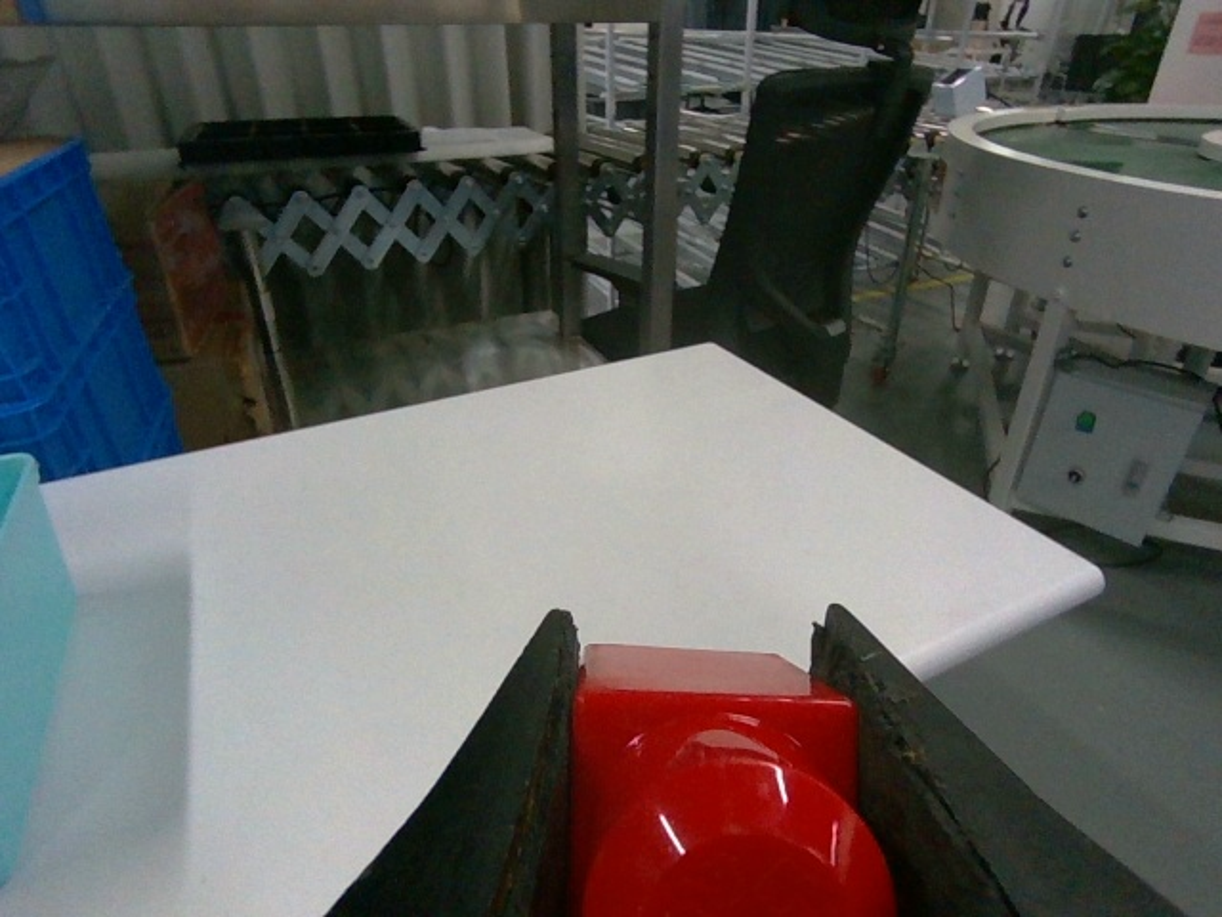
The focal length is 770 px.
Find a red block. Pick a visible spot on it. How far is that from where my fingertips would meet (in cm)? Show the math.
Where the fingertips would meet: pixel (690, 651), depth ≈ 10.1 cm
Red block: pixel (718, 772), depth ≈ 7.0 cm
Forward = object depth - fingertip depth = 7.0 - 10.1 = -3.1 cm
Right of the fingertips ≈ 0.0 cm
Down from the fingertips ≈ 0.4 cm
Distance = √(forward² + right² + down²) = √((-3.1)² + 0.0² + 0.4²) = 3.1 cm
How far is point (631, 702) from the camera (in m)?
0.081
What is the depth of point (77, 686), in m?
0.448
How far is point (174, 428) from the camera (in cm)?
103.9
